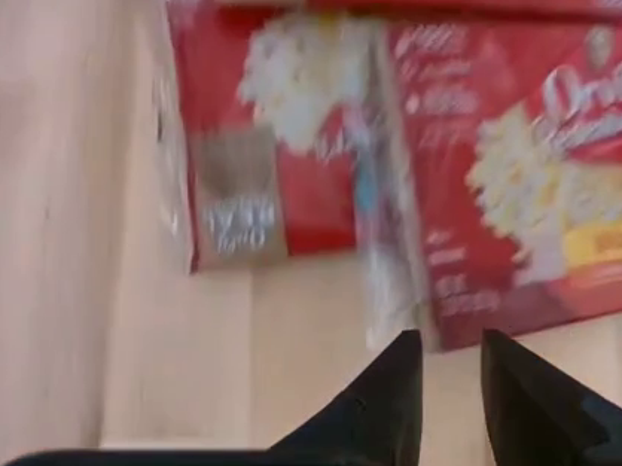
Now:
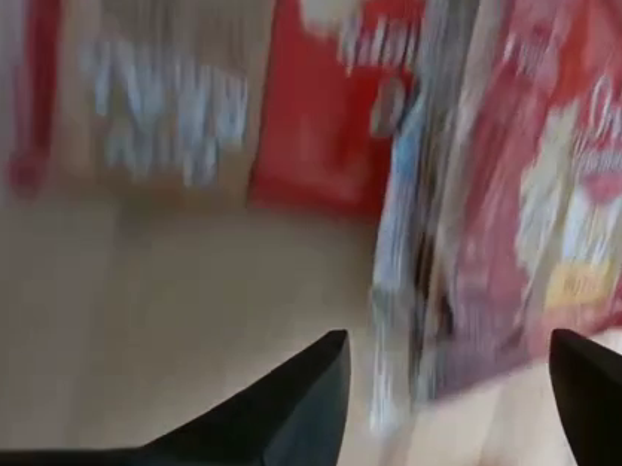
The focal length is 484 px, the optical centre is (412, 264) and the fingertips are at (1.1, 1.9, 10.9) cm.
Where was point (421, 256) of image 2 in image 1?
[401, 255]
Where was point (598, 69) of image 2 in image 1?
[544, 68]
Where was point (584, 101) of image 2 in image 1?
[532, 100]
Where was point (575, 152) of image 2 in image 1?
[540, 138]
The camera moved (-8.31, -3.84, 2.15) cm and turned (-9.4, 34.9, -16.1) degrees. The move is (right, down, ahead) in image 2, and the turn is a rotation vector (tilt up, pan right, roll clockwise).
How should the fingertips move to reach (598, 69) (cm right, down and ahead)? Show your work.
In image 1: (544, 68)
Lens distortion: small
Without the rotation = (544, 68) rotated by (9.4, -34.9, 16.1) degrees = (308, -24)
Shift in x = 308 - 598 = -290 px
Pixels from centre = 308 - 412 = -104 px
Depth = (focal length × move right - pixels from centre × move ahead) / shift = (484 × (-8.31) - (-104) × 2.15) / (-290) = (-4022.04 - (-223.6)) / (-290) = -3798.44 / (-290) = 13.1 cm
Right of the camera = (x - centre x) × depth / focal length = (598 - 412) × 13.1 / 484 = 5.0 cm
Down from the camera = (y - centre y) × depth / focal length = (69 - 264) × 13.1 / 484 = -5.3 cm
From the fingertips = (right, down, depth) - fingertips = (5.0, -5.3, 13.1) - (1.1, 1.9, 10.9) = (3.9, -7.2, 2.2) cm
Between the fingers? no
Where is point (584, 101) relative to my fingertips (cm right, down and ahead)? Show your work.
In image 1: (532, 100)
Lens distortion: small
Without the rotation = (532, 100) rotated by (9.4, -34.9, 16.1) degrees = (286, 2)
Shift in x = 286 - 584 = -298 px
Pixels from centre = 286 - 412 = -126 px
Depth = (focal length × move right - pixels from centre × move ahead) / shift = (484 × (-8.31) - (-126) × 2.15) / (-298) = (-4022.04 - (-270.9)) / (-298) = -3751.14 / (-298) = 12.6 cm
Right of the camera = (x - centre x) × depth / focal length = (584 - 412) × 12.6 / 484 = 4.5 cm
Down from the camera = (y - centre y) × depth / focal length = (101 - 264) × 12.6 / 484 = -4.2 cm
From the fingertips = (right, down, depth) - fingertips = (4.5, -4.2, 12.6) - (1.1, 1.9, 10.9) = (3.4, -6.1, 1.7) cm
Between the fingers? no
